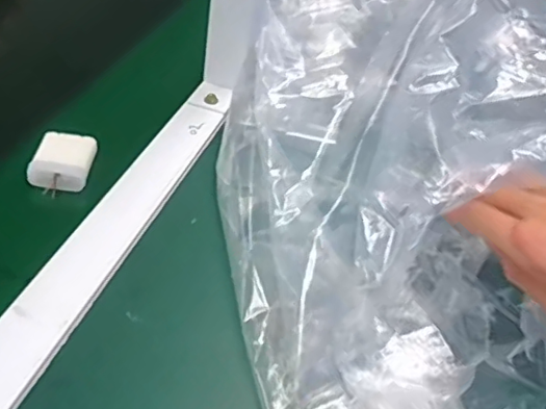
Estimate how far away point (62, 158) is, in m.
0.46
